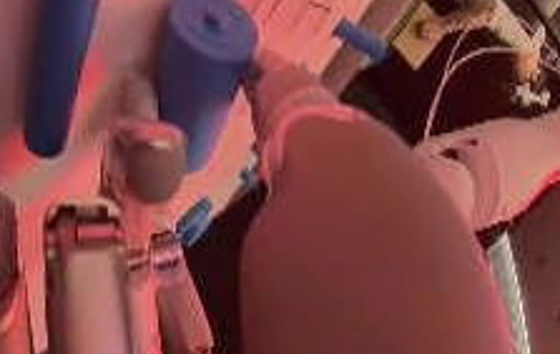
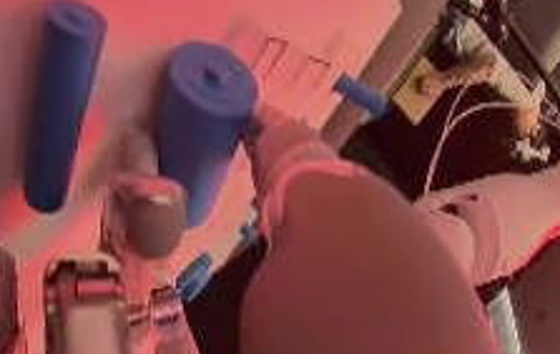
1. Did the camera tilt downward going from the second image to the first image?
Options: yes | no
yes
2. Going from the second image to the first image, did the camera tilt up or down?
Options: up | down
down
